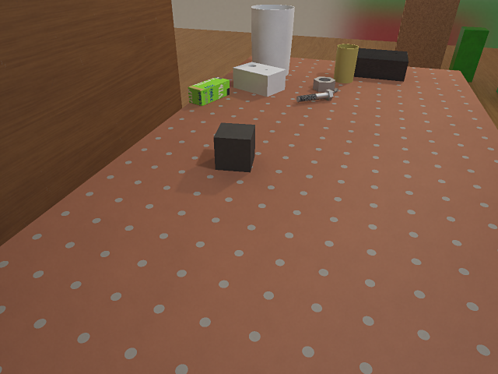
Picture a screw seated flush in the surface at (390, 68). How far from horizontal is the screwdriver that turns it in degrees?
0
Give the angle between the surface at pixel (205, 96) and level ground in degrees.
90
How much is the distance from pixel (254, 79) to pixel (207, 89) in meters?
0.106
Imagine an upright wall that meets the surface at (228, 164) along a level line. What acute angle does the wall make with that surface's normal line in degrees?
90
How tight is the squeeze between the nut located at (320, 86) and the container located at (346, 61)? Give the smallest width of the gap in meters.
0.040
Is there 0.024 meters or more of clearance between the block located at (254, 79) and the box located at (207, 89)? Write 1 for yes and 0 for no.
1
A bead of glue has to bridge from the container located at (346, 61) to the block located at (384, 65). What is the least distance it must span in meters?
0.016
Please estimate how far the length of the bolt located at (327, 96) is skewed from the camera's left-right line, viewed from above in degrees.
21
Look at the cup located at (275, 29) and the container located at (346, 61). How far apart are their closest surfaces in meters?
0.102
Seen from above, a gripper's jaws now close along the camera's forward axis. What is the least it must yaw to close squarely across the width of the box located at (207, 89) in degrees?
54
